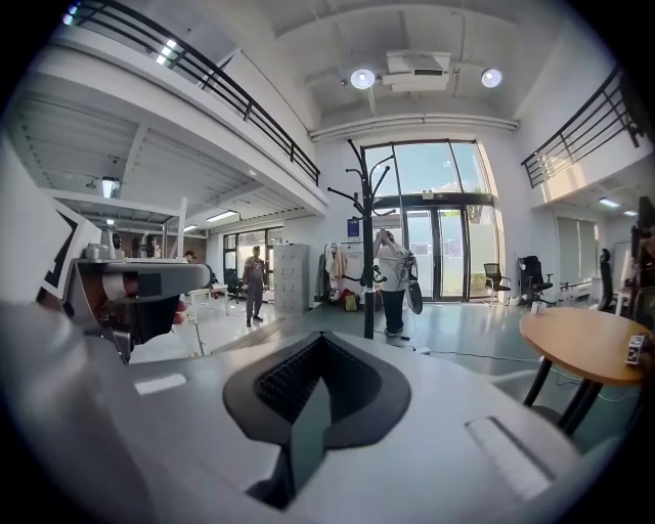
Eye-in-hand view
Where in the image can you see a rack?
(368, 246)
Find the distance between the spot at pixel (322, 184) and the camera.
roughly 416 centimeters
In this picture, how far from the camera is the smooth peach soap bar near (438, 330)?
I don't see any smooth peach soap bar in this image.
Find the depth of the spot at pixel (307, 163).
roughly 367 centimeters
